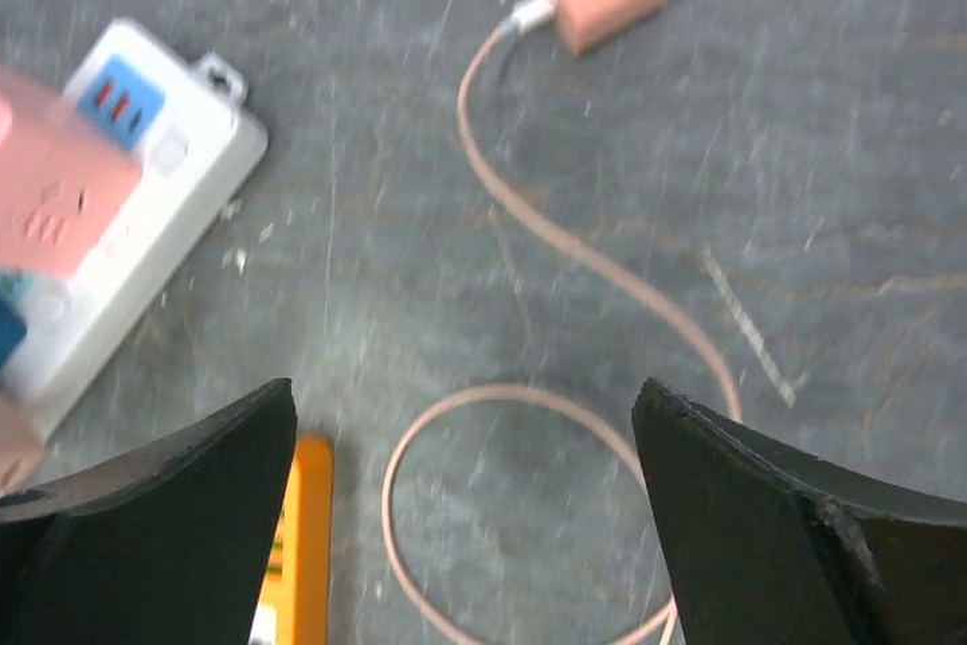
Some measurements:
The orange USB socket at (309, 524) lies roughly 0.122 meters from the fingertips.
The lateral correction needed for the white power strip is to the left.
For the fingertips to be even with the white power strip, the arm must advance 0.125 meters.
Straight-line range from the fingertips to the pink charger plug at (20, 182): 0.174 meters.
